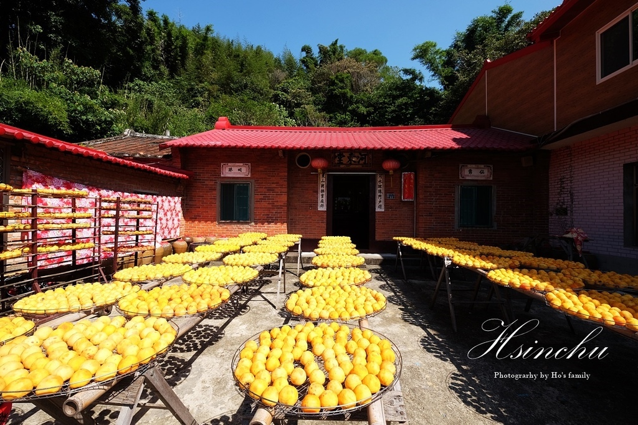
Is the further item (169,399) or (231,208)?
(231,208)

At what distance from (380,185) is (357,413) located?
821 centimetres

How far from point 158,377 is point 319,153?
8174 mm

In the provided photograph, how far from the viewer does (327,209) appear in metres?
9.40

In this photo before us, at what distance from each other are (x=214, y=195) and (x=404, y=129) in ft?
26.3

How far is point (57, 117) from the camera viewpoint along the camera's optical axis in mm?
14875

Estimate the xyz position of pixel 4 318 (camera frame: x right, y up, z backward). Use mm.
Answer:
(-2856, -963, -2373)

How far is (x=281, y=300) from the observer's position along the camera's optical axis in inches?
209

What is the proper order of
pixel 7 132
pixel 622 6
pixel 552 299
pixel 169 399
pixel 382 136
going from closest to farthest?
pixel 169 399 → pixel 552 299 → pixel 7 132 → pixel 622 6 → pixel 382 136

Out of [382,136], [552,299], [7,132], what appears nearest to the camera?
[552,299]

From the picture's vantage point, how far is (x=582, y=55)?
6793 millimetres

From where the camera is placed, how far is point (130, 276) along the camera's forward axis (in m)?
3.89

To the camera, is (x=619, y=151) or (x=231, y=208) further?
(x=231, y=208)

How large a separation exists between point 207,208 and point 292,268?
3.77 meters

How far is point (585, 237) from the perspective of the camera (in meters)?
5.93

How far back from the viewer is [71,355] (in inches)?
66.2

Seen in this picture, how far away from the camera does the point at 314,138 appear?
9.62m

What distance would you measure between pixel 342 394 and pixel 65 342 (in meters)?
2.02

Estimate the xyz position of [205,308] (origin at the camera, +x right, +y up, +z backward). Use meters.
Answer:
(-1.17, -0.99, -2.70)

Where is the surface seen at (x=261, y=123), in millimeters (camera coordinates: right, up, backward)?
(-5010, 7718, -22750)

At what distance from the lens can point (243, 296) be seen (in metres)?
5.45

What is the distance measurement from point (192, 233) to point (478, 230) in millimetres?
9734

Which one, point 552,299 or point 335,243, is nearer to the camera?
point 552,299
